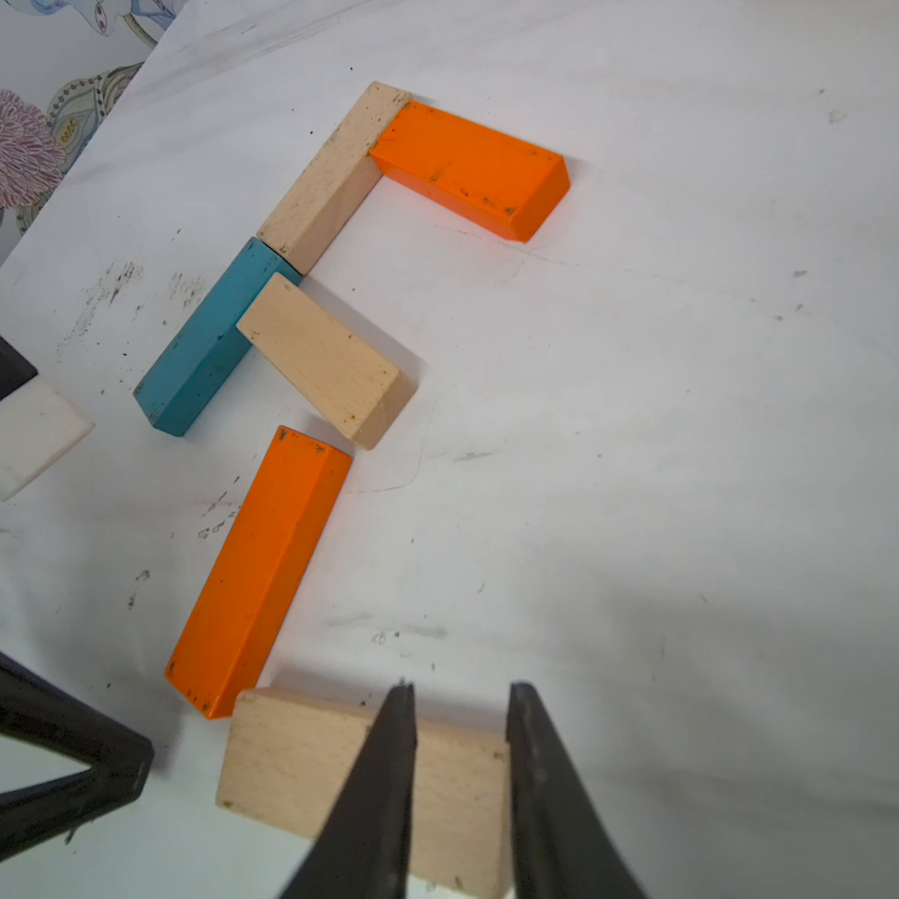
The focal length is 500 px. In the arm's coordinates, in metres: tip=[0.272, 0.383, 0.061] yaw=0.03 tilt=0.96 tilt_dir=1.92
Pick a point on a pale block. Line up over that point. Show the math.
Pale block: pixel (340, 176)
Where the gripper would land: (528, 707)
Error right in the image ≈ -0.069 m
Error up in the image ≈ 0.194 m
Image right, in the arm's axes = (cos(yaw), sin(yaw)) = (cos(0.03), sin(0.03)) = (1.000, 0.030)
Image up, in the arm's axes = (-sin(yaw), cos(yaw)) = (-0.030, 1.000)
Move = error right × image right + error up × image up = -0.069 × (1.000, 0.030) + 0.194 × (-0.030, 1.000) = (-0.075, 0.192) m
New position = tip + move = (0.272, 0.383) + (-0.075, 0.192) = (0.197, 0.575) m
Length of the move = √((-0.075)² + 0.192²) = 0.206 m
Lined up already (within 0.02 m)? 0.206 ≥ 0.02, so no
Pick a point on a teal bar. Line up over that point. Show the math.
Teal bar: pixel (205, 350)
Where the gripper would land: (528, 707)
Error right in the image ≈ -0.132 m
Error up in the image ≈ 0.127 m
Image right, in the arm's axes = (cos(yaw), sin(yaw)) = (cos(0.03), sin(0.03)) = (1.000, 0.030)
Image up, in the arm's axes = (-sin(yaw), cos(yaw)) = (-0.030, 1.000)
Move = error right × image right + error up × image up = -0.132 × (1.000, 0.030) + 0.127 × (-0.030, 1.000) = (-0.136, 0.123) m
New position = tip + move = (0.272, 0.383) + (-0.136, 0.123) = (0.136, 0.506) m
Length of the move = √((-0.136)² + 0.123²) = 0.183 m
Lined up already (within 0.02 m)? 0.183 ≥ 0.02, so no
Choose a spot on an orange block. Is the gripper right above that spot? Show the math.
Orange block: pixel (230, 631)
Where the gripper would land: (528, 707)
Error right in the image ≈ -0.096 m
Error up in the image ≈ 0.019 m
Image right, in the arm's axes = (cos(yaw), sin(yaw)) = (cos(0.03), sin(0.03)) = (1.000, 0.030)
Image up, in the arm's axes = (-sin(yaw), cos(yaw)) = (-0.030, 1.000)
Move = error right × image right + error up × image up = -0.096 × (1.000, 0.030) + 0.019 × (-0.030, 1.000) = (-0.097, 0.016) m
New position = tip + move = (0.272, 0.383) + (-0.097, 0.016) = (0.175, 0.399) m
Length of the move = √((-0.097)² + 0.016²) = 0.098 m
Lined up (within 0.02 m)? 0.098 ≥ 0.02, so no
